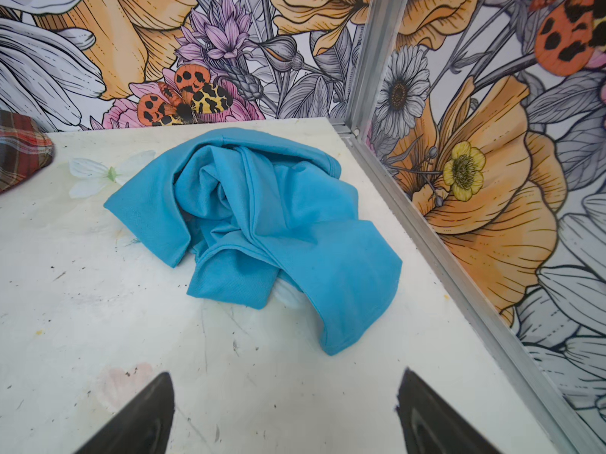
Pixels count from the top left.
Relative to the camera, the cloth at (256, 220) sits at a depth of 7.6 inches.
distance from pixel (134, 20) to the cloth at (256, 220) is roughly 13.5 inches
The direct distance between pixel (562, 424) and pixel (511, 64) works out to 12.3 inches.
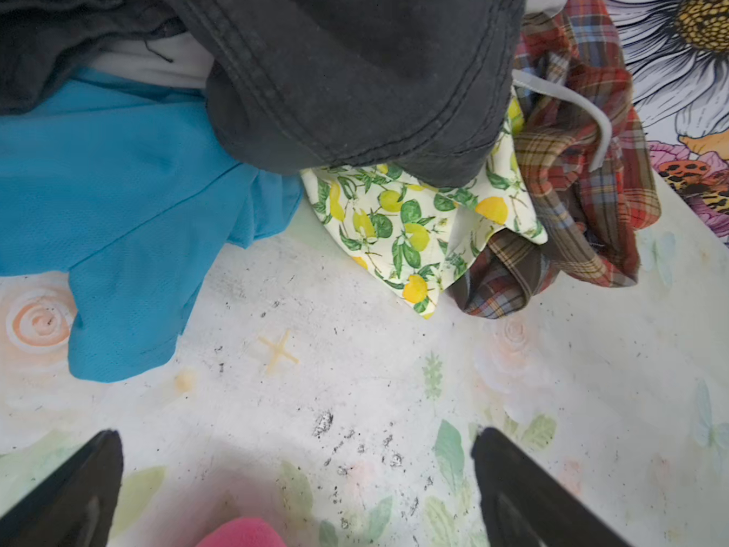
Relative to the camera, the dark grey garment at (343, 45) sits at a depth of 5.4 inches.
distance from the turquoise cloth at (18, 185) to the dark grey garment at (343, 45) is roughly 5.8 inches
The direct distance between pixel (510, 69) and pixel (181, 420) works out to 10.5 inches.
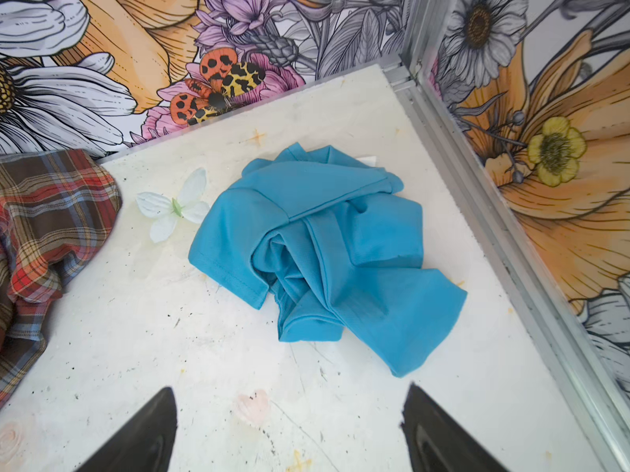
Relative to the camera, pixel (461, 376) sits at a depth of 10.5 inches.
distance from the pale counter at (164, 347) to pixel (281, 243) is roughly 7.3 inches
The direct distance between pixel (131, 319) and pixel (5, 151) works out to 12.1 inches.
